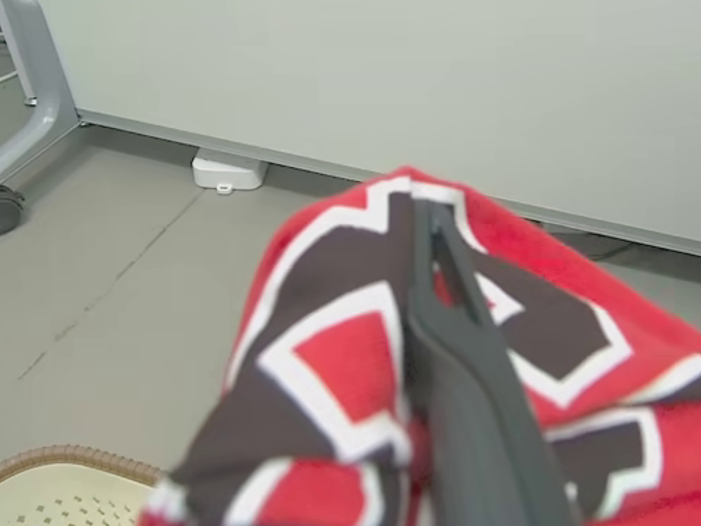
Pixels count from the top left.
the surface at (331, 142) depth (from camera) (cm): 81
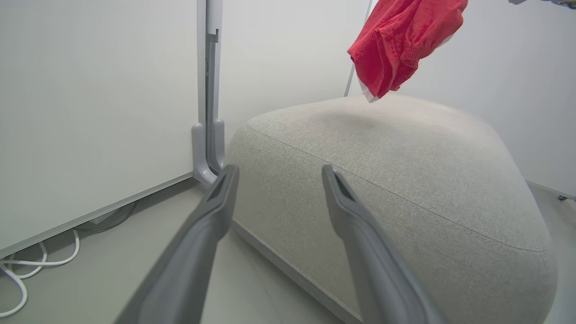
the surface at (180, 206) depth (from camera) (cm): 68
